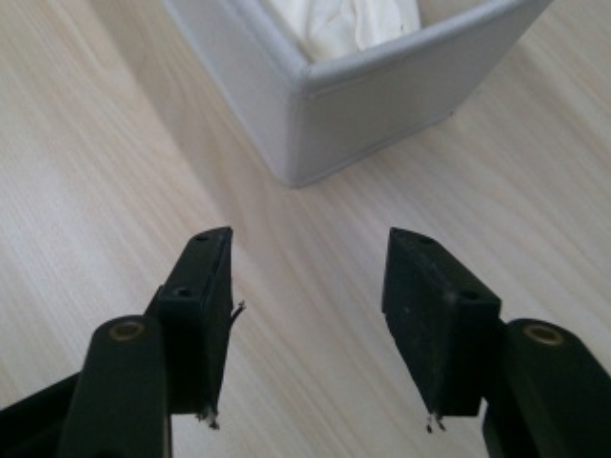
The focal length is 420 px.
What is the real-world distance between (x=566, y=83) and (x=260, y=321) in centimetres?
20.9

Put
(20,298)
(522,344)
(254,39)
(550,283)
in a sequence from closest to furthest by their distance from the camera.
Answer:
(522,344) < (254,39) < (20,298) < (550,283)

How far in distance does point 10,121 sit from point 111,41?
0.235ft

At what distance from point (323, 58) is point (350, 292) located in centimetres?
11.0

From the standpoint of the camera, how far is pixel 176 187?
21.3 centimetres

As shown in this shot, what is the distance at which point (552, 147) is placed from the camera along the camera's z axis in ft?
0.760

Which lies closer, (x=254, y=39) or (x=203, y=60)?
(x=254, y=39)

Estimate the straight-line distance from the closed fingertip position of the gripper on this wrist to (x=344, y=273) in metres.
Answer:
0.102

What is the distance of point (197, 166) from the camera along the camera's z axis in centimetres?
21.6

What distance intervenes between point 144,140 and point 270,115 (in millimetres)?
94

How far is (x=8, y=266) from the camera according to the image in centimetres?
20.0

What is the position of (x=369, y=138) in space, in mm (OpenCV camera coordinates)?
(29, -41, 192)

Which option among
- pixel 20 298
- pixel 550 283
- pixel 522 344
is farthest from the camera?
pixel 550 283

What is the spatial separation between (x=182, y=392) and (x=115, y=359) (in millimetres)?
18

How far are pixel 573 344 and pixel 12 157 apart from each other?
0.824 ft

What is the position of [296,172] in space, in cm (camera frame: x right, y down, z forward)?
(-0.4, -2.6, 19.5)

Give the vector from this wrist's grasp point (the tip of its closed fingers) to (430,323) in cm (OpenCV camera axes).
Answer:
(2.5, 1.1, -3.2)

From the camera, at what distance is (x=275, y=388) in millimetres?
199

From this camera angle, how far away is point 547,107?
235mm

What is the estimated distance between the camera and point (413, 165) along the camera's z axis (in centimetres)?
22.4

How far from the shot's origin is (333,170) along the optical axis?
0.216 meters

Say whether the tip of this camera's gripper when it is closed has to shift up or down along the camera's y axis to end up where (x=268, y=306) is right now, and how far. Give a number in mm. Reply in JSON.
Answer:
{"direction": "down", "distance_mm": 32}

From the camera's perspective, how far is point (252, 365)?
0.656 feet

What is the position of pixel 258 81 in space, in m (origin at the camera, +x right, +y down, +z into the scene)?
(-0.017, -0.053, 0.147)

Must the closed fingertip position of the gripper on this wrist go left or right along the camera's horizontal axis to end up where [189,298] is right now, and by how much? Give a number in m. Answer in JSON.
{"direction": "left", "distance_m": 0.019}

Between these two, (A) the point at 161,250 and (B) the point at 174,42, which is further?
(B) the point at 174,42
